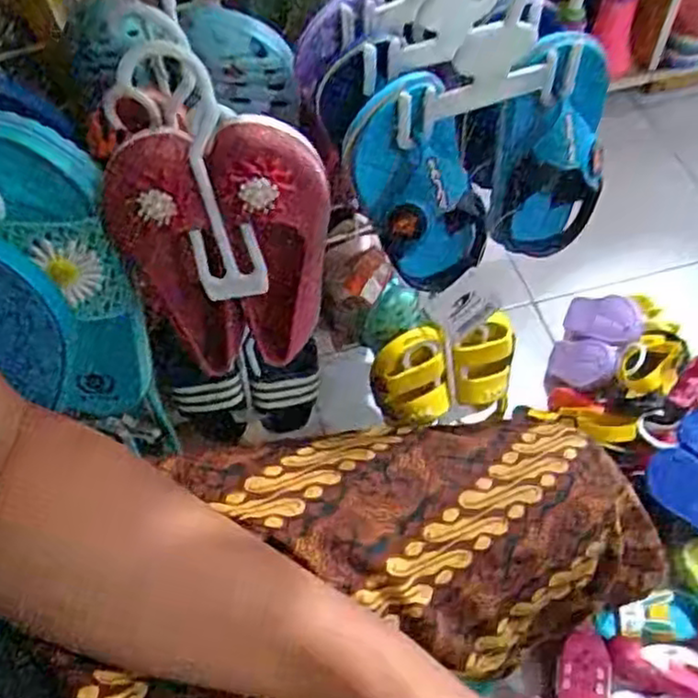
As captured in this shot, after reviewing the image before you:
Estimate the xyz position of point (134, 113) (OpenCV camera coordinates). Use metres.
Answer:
(-0.127, -0.140, 0.426)

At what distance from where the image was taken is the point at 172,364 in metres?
0.689

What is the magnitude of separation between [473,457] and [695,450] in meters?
0.594

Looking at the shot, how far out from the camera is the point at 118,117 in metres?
0.435

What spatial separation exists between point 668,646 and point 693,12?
1094mm

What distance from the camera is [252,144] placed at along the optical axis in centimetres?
39.0

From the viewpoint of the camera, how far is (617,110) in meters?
1.391

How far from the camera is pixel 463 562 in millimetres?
425

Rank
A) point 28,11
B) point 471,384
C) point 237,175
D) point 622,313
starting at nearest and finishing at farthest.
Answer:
point 237,175 < point 28,11 < point 471,384 < point 622,313

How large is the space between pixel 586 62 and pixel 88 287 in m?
0.323

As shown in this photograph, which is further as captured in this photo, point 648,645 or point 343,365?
point 343,365

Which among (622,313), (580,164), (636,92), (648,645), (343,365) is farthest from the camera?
(636,92)

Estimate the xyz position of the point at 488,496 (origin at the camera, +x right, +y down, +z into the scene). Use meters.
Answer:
(0.086, 0.091, 0.443)

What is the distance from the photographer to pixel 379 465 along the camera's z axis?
444 millimetres

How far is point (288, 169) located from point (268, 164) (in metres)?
0.011

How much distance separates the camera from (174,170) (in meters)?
0.389

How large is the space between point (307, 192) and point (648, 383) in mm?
687

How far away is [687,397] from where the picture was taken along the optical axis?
100.0cm

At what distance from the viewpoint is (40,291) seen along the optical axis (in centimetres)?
39.8

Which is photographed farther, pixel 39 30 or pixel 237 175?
pixel 39 30

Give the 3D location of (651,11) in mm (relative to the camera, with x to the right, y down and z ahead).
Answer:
(555, -619, 1315)

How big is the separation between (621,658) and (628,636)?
0.090 ft
